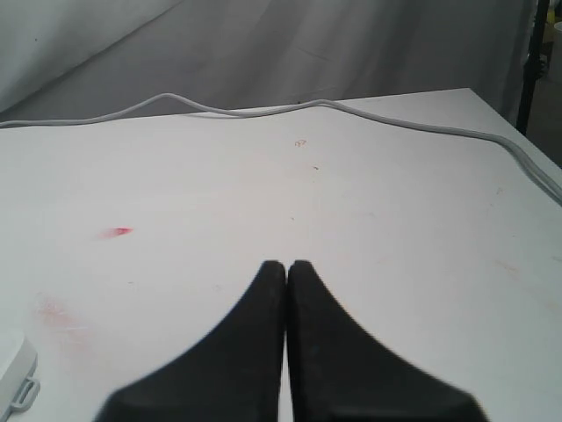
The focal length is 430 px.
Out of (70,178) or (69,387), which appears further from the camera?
(70,178)

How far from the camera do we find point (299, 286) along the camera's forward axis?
99 mm

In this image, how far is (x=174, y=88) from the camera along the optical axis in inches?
36.24

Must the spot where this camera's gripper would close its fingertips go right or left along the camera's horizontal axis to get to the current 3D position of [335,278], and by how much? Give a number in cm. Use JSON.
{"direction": "right", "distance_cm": 4.5}

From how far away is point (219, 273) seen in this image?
14.90 inches

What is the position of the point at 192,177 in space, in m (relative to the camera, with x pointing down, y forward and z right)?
(-0.018, 0.515, -0.104)

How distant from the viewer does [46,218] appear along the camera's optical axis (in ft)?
1.523

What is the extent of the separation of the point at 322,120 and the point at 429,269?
0.309 metres

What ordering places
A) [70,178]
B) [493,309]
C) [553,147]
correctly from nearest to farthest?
1. [493,309]
2. [70,178]
3. [553,147]

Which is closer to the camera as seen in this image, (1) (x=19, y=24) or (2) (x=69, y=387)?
(2) (x=69, y=387)

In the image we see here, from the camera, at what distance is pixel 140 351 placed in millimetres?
319

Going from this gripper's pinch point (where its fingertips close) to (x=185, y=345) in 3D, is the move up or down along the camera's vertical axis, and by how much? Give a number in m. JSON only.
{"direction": "down", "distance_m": 0.078}

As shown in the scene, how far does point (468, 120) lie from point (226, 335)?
1.929 ft

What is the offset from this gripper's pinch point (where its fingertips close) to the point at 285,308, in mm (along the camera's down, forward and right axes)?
(-7, -19, 0)

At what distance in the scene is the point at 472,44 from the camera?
0.907 m

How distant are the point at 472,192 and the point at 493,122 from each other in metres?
0.176

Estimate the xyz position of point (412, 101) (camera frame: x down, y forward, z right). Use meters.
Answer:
(-0.136, 0.650, 0.197)

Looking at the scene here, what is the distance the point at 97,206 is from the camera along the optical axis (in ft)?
1.566

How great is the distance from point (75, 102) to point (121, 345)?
729mm

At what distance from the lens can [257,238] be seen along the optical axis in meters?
0.414

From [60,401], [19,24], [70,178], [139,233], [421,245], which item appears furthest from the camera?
[19,24]

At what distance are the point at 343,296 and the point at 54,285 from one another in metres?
0.249

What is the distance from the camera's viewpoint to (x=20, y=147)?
611 mm

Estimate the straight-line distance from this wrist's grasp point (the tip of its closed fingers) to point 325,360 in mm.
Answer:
54

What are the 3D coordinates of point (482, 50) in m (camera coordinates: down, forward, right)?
(-0.297, 0.915, 0.423)

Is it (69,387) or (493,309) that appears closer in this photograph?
(69,387)

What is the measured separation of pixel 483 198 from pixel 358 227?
13.6 centimetres
